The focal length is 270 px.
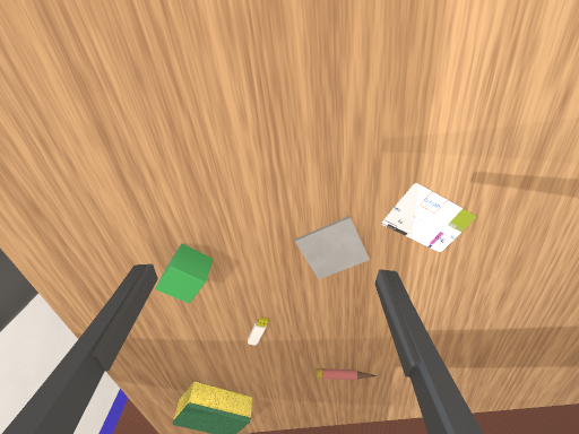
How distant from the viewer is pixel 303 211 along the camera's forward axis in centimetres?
28.0

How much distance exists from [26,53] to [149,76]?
0.285ft

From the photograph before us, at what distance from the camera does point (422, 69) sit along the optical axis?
0.215 metres

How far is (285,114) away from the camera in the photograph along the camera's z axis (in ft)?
0.754

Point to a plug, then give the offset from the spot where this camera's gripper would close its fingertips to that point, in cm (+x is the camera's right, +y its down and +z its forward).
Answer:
(257, 331), offset (-3.3, 12.7, 24.2)

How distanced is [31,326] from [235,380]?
14.35 inches

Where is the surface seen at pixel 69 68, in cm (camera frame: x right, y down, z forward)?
(-16.6, -11.3, 20.8)

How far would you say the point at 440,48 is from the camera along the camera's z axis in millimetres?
208

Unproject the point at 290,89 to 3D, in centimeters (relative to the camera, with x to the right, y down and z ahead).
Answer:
(0.0, -10.2, 22.0)

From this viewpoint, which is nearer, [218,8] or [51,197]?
[218,8]

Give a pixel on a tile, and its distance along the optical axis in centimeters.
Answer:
[333,248], 30.0 centimeters

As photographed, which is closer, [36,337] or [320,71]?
[320,71]

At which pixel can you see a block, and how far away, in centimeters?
[184, 274], 26.9 centimeters

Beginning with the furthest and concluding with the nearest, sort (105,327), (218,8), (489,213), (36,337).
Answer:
1. (36,337)
2. (489,213)
3. (218,8)
4. (105,327)

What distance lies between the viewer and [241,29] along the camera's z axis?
0.651ft

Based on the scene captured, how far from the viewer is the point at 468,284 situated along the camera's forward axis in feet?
1.119

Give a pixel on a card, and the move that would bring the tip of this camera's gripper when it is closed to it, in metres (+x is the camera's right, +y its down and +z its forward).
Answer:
(428,218), offset (0.155, -0.023, 0.166)

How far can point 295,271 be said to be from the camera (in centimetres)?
32.2

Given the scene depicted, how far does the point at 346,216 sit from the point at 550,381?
20.24 inches

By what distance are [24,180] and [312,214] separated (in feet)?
0.891

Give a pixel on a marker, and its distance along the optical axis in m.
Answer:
(340, 374), 0.421 m

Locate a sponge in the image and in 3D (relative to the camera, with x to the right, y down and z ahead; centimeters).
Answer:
(213,409), at (-11.7, 29.4, 41.9)

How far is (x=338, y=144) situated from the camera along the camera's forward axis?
244mm
